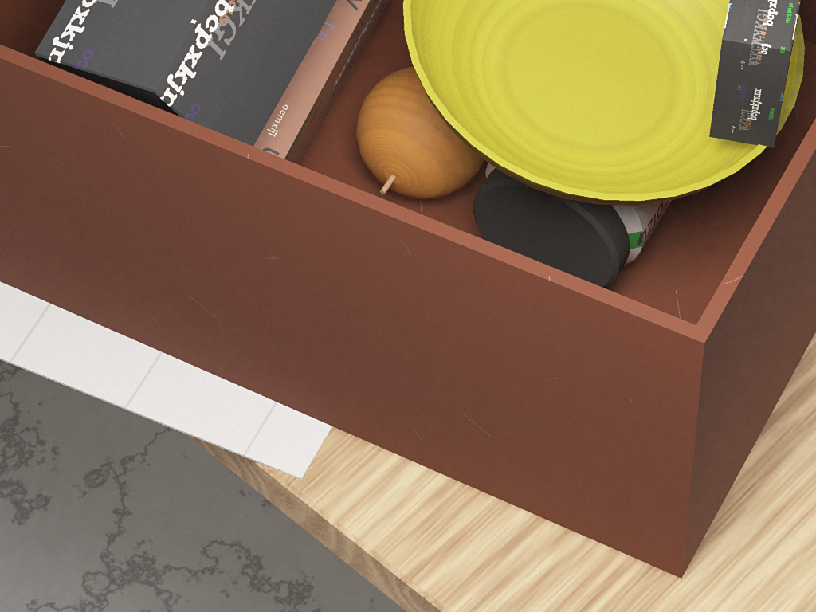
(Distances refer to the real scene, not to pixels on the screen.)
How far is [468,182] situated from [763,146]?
0.16 m

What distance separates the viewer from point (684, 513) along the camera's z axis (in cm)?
106.7

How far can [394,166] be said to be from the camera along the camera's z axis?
1.19 metres

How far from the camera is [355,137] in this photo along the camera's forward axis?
1.25 m

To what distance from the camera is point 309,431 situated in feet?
3.80

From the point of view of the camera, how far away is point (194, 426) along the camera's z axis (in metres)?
1.16

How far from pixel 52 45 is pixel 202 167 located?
8.9 cm

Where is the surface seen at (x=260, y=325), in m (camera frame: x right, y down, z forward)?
(-0.062, 0.008, 1.122)

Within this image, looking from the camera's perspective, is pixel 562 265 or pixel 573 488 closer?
pixel 573 488

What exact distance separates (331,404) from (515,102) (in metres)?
0.15

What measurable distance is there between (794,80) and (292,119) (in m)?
0.21

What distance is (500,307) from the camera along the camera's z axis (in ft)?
3.34

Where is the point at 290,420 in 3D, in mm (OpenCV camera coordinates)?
(-51, 50, 1161)

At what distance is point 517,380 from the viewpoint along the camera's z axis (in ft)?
3.46

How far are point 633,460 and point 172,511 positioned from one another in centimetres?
88.8

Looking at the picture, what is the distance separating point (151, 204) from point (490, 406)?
0.16 meters

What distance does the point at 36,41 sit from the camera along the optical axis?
127.3cm

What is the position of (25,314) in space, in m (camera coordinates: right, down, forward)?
(-0.172, 0.004, 1.199)

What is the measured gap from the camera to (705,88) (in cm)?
115.7
